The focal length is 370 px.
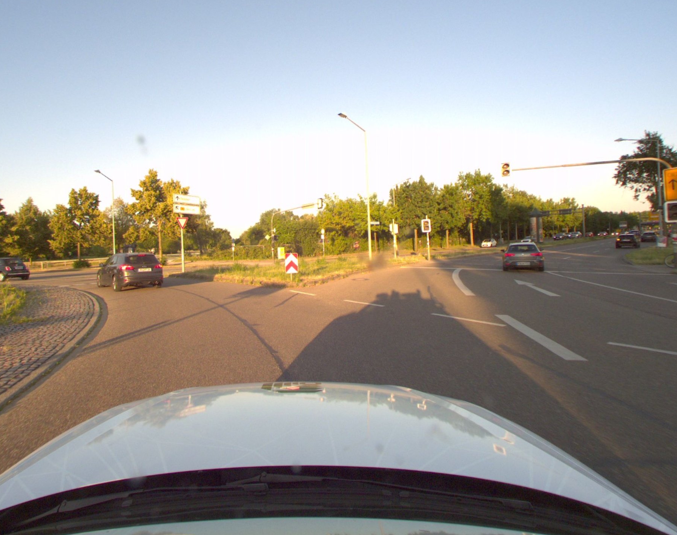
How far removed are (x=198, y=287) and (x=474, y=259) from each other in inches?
871

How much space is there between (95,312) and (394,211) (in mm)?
44323

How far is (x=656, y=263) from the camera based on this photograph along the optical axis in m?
22.6

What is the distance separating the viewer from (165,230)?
3638cm

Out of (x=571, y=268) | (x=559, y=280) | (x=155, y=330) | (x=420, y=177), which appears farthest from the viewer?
(x=420, y=177)

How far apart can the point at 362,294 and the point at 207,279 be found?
970 centimetres

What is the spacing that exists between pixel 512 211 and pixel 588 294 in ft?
239

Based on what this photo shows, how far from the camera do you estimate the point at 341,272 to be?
57.6 feet

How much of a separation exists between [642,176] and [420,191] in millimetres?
22680

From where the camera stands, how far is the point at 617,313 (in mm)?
8272

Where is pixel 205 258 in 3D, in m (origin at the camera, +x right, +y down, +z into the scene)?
(-19.05, -1.28, 49.77)

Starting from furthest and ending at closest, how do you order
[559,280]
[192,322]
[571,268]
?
[571,268]
[559,280]
[192,322]

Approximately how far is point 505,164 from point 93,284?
23.8 metres

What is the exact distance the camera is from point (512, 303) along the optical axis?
31.4 feet

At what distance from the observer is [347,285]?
1387cm

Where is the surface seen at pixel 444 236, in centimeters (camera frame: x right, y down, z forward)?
(1908, -584, 7162)

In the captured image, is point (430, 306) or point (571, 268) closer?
point (430, 306)

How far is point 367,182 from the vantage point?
26.5 m

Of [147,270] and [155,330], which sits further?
[147,270]

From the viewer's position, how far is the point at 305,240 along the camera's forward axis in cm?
4873

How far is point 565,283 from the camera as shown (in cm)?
1359

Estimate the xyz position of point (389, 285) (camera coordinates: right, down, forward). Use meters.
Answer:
(1.70, 0.60, 13.54)
